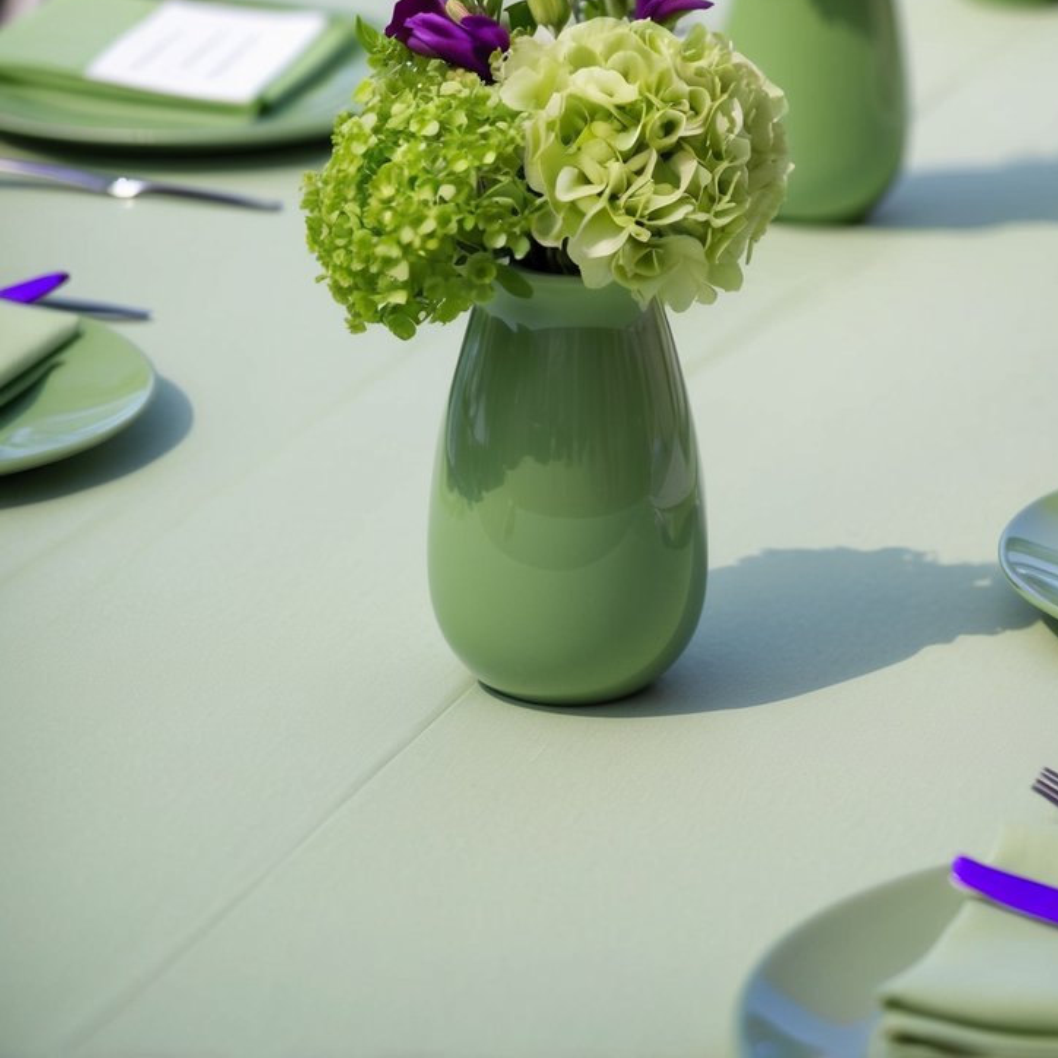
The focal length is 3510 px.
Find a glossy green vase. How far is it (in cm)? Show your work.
Location: (567, 499)
Edges: (567, 278), (567, 702)
Span in pixels = 702 - 278 = 424 px
Physical span ~ 16.6 cm
Depth = focal length * physical span / span in pixels = 3510 * 16.6 / 424 = 137.4 cm
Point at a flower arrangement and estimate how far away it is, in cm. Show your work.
Location: (544, 127)
Edges: (303, 202), (750, 63)
Span in pixels = sqrt((750 - 303)**2 + (202 - 63)**2) = 468 px
Physical span ~ 17.6 cm
Depth = focal length * physical span / span in pixels = 3510 * 17.6 / 468 = 132.0 cm
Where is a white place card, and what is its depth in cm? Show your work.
Location: (206, 51)
Edges: (85, 67), (322, 29)
Span in pixels = sqrt((322 - 85)**2 + (67 - 29)**2) = 240 px
Physical span ~ 13.4 cm
Depth = focal length * physical span / span in pixels = 3510 * 13.4 / 240 = 196.0 cm
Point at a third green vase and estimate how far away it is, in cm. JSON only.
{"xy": [824, 54], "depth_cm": 181.0}
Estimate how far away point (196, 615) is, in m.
1.467
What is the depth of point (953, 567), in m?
1.508
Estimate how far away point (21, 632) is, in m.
1.455
